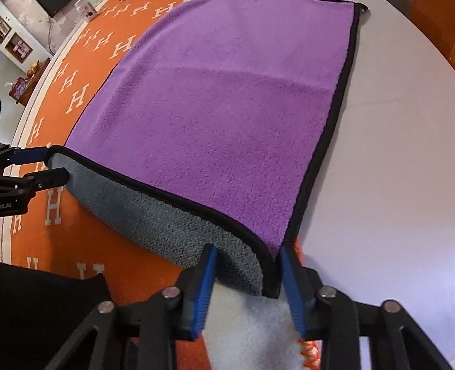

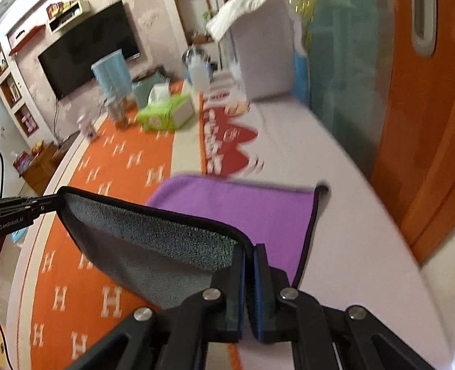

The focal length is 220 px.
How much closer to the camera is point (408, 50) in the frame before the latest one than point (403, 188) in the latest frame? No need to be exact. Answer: 3 inches.
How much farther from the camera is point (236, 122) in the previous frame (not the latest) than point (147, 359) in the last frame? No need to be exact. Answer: 5 inches.
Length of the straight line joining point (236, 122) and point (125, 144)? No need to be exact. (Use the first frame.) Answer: 4 inches.
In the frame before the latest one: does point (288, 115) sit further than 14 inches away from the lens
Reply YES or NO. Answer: NO.
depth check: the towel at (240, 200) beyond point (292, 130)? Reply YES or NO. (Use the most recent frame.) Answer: NO.
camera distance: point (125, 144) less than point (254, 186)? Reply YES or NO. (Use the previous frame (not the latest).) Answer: NO.
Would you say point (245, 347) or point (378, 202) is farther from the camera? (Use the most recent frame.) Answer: Point (378, 202).
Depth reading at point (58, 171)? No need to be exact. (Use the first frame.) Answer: 7 inches.
